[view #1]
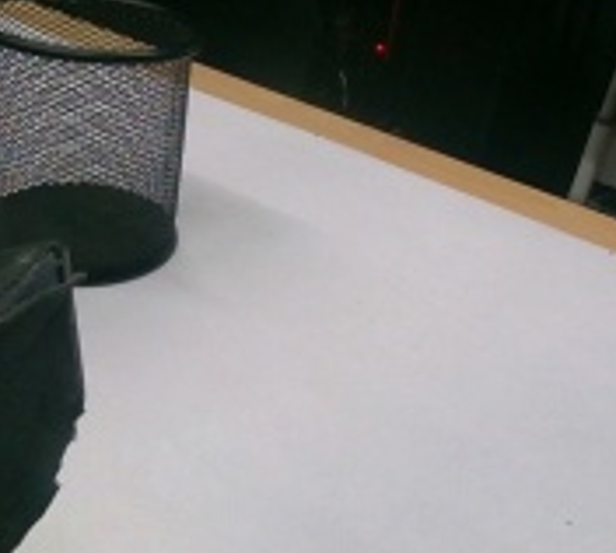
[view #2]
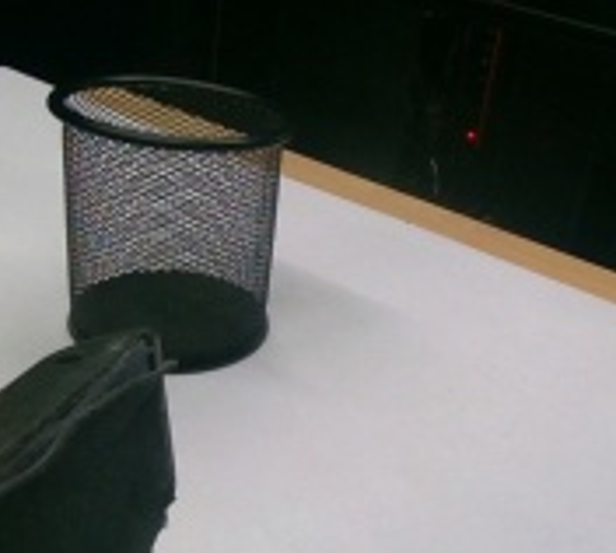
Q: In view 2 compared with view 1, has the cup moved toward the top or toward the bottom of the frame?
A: Toward the bottom
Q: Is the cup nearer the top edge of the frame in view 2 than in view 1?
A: No
